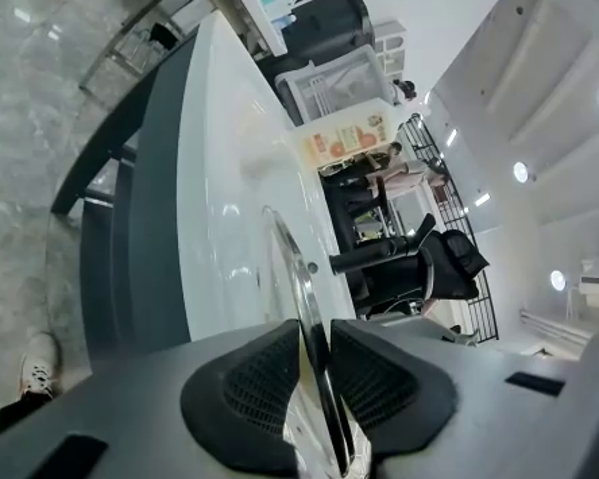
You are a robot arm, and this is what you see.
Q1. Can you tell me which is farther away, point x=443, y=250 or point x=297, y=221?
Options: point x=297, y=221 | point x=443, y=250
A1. point x=443, y=250

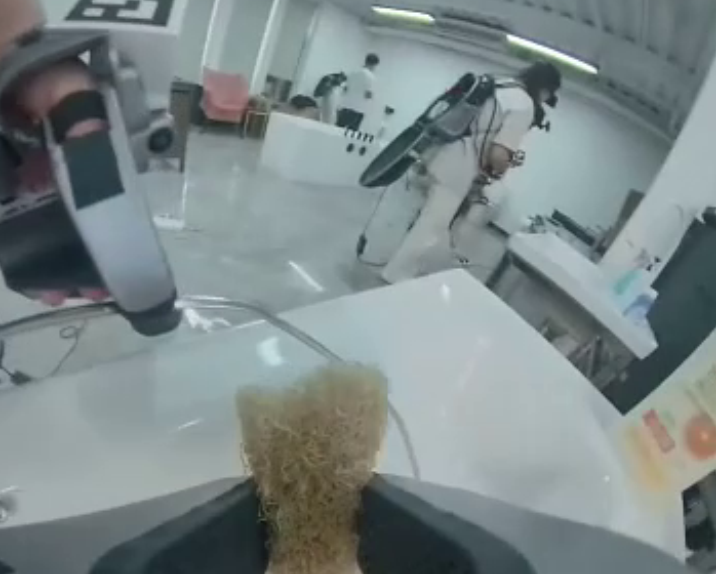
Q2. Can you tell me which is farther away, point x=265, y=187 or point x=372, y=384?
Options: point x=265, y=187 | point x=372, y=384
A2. point x=265, y=187

